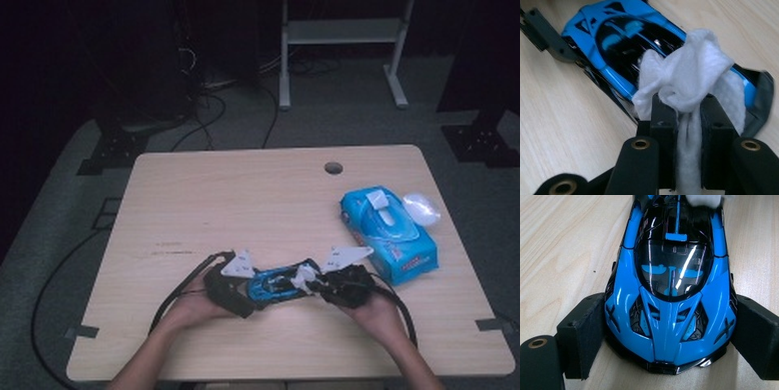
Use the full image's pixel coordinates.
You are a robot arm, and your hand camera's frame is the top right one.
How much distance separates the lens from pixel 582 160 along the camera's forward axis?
13.6 cm

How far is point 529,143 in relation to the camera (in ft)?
0.462

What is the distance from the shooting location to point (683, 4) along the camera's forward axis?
0.654ft

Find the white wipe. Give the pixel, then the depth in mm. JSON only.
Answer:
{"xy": [683, 78], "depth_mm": 89}

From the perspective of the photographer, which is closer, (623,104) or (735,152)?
(735,152)

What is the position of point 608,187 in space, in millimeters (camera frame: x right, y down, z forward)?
(-10, 21, 54)

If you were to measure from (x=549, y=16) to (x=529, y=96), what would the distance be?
77mm

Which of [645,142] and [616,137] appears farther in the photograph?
[616,137]

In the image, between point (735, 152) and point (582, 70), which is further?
point (582, 70)

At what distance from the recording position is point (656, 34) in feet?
0.486

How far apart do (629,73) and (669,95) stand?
0.052 m

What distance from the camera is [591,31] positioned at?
15.2 centimetres

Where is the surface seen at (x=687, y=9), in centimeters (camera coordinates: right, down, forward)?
(3.4, -7.7, 19.6)

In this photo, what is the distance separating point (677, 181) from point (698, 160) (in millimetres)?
11

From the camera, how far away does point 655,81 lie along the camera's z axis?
0.095 meters

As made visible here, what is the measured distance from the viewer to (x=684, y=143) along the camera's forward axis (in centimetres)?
8.2

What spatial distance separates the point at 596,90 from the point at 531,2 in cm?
11.1

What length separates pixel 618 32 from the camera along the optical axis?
15.0cm
